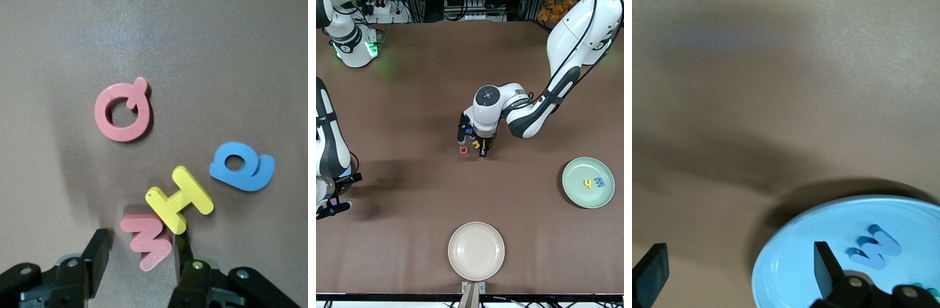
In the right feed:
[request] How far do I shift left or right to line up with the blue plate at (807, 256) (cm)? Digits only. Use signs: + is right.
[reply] +5.7
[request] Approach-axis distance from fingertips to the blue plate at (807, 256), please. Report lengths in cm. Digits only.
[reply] 5.7
